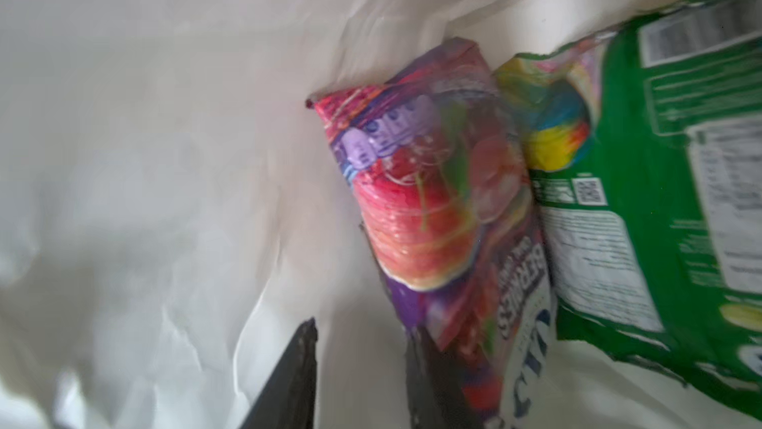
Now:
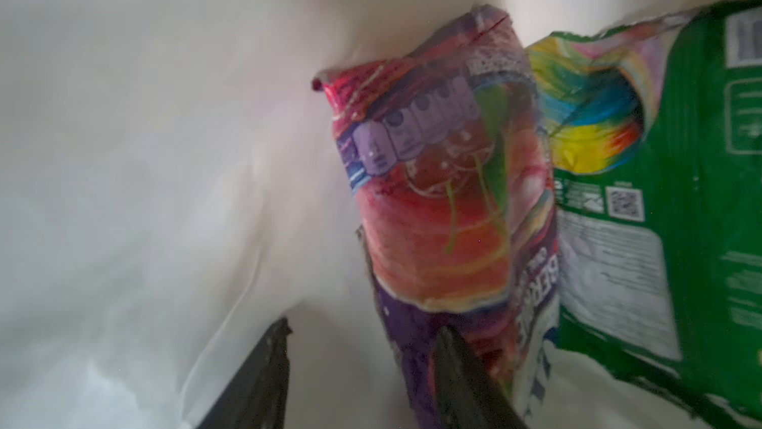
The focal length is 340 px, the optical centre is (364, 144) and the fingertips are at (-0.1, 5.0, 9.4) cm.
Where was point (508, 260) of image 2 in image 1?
[474, 238]
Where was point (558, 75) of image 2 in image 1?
[523, 89]
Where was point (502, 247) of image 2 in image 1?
[464, 226]
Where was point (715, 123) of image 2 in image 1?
[642, 113]
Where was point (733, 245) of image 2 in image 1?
[676, 214]
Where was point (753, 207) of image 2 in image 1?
[683, 179]
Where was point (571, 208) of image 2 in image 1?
[549, 203]
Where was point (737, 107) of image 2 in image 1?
[655, 98]
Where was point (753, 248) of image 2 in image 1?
[691, 214]
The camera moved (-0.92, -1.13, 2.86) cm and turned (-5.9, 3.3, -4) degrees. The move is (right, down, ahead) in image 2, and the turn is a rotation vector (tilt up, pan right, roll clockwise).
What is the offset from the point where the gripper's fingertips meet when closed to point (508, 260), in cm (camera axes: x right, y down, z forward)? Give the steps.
In image 1: (474, 238)
Lens distortion: small
Corrected for the turn = (474, 238) rotated by (5.9, -3.3, 4) degrees = (445, 206)
Shift in x = 445 - 508 = -63 px
Pixels from centre = 445 - 364 = 81 px
Depth = (focal length · move right - pixels from centre · move ahead) / shift = (340 · (-0.92) - 81 · 2.86) / (-63) = (-312.8 - 231.66) / (-63) = -544.46 / (-63) = 8.6 cm
Right of the camera ≈ 3.7 cm
Down from the camera ≈ 2.8 cm
Offset = (right, down, depth) - fingertips = (3.7, 2.8, 8.6) - (-0.1, 5.0, 9.4) = (3.8, -2.2, -0.8) cm
Would closing now pinch that exact spot? no
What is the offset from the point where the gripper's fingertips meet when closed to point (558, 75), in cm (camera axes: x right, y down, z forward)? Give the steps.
In image 1: (523, 89)
Lens distortion: small
Corrected for the turn = (523, 89) rotated by (5.9, -3.3, 4) degrees = (507, 65)
Shift in x = 507 - 558 = -51 px
Pixels from centre = 507 - 364 = 143 px
Depth = (focal length · move right - pixels from centre · move ahead) / shift = (340 · (-0.92) - 143 · 2.86) / (-51) = (-312.8 - 408.98) / (-51) = -721.78 / (-51) = 14.2 cm
Right of the camera ≈ 8.2 cm
Down from the camera ≈ -2.7 cm
Offset = (right, down, depth) - fingertips = (8.2, -2.7, 14.2) - (-0.1, 5.0, 9.4) = (8.3, -7.7, 4.8) cm
Would closing now pinch that exact spot? no
